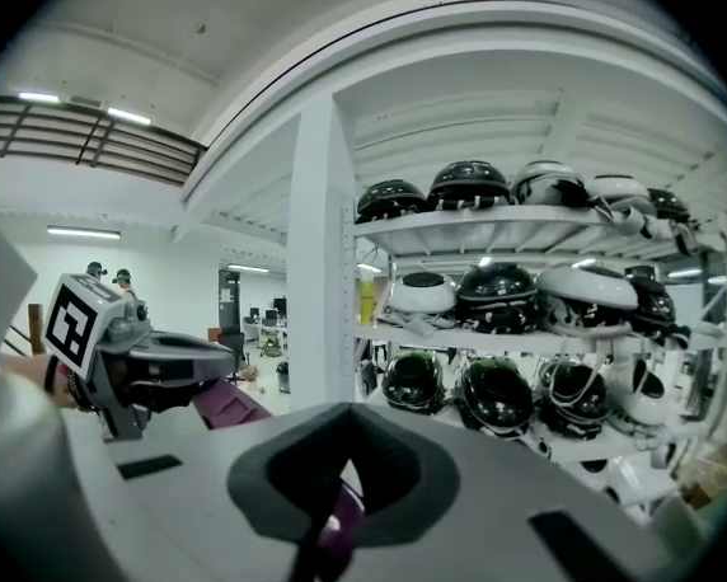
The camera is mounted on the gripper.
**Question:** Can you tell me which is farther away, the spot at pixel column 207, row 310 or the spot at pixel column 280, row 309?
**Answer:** The spot at pixel column 280, row 309.

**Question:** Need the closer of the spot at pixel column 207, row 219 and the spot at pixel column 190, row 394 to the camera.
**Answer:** The spot at pixel column 190, row 394.

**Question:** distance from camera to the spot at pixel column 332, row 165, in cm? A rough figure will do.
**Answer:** 76 cm.

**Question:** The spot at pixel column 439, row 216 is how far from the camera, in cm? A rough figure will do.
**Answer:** 63 cm.

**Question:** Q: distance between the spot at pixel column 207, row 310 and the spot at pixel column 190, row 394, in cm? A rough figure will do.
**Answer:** 418 cm.

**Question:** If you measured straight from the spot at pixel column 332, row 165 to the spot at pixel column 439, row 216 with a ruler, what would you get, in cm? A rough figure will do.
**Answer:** 51 cm.

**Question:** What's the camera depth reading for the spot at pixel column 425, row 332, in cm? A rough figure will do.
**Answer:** 62 cm.

